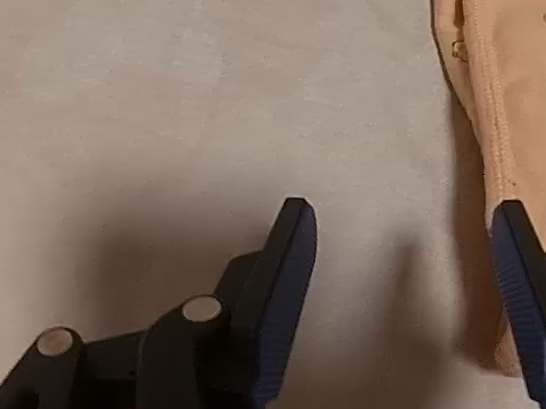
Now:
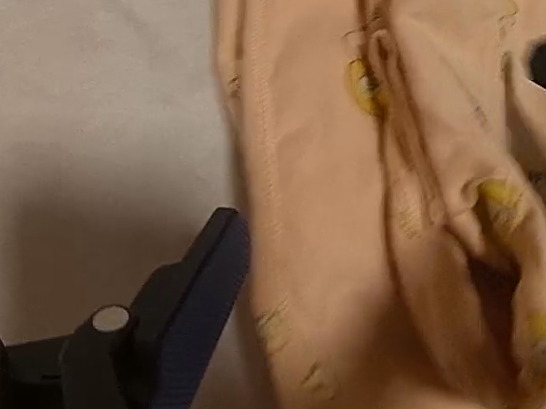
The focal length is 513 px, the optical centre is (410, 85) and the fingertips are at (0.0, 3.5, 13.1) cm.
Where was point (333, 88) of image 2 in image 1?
[542, 54]
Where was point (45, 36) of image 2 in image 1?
out of view
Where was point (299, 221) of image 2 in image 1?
[527, 150]
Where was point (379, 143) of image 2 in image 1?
out of view
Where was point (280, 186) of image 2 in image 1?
[508, 121]
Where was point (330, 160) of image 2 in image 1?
out of view
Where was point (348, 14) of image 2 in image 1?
[544, 0]
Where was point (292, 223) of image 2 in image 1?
[520, 150]
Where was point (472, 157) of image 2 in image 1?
out of view
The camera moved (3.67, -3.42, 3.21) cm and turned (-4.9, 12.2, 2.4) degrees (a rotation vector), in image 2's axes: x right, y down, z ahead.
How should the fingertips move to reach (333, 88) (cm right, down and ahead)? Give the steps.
Same point in image 1: (542, 54)
Lens distortion: small
With the camera's turn undone = (542, 54) rotated by (4.9, -12.2, -2.4) degrees = (428, 8)
Parallax in x = 428 − 333 = 95 px
Pixels from centre = 428 − 410 = 18 px
Depth = (focal length × move right − pixels from centre × move ahead) ÷ parallax = (513 × 3.67 − 18 × 3.21) ÷ 95 = (1882.71 − 57.78) ÷ 95 = 1824.93 ÷ 95 = 19.2 cm
Right of the camera = (x − centre x) × depth ÷ focal length = (333 − 410) × 19.2 ÷ 513 = -2.9 cm
Down from the camera = (y − centre y) × depth ÷ focal length = (88 − 85) × 19.2 ÷ 513 = 0.1 cm
From the fingertips = (right, down, depth) − fingertips = (-2.9, 0.1, 19.2) − (0.0, 3.5, 13.1) = (-2.9, -3.4, 6.1) cm
Between the fingers? no
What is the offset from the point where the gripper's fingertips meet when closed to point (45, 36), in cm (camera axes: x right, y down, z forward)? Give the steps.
Same point in image 1: out of view, so can't triangulate
Depth ≈ 15.6 cm
Right of the camera ≈ -13.7 cm
Down from the camera ≈ -1.8 cm
From the fingertips = (right, down, depth) − fingertips = (-13.7, -1.8, 15.6) − (0.0, 3.5, 13.1) = (-13.7, -5.3, 2.5) cm
Between the fingers? no
